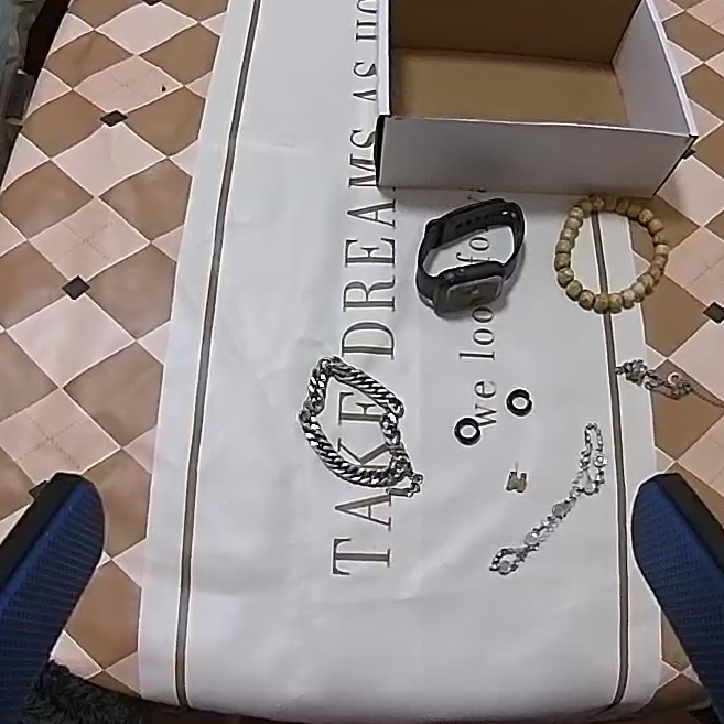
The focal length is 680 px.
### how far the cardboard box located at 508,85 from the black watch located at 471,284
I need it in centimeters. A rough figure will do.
17

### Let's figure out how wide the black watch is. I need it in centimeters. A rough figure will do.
7

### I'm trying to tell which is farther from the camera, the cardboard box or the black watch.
cardboard box

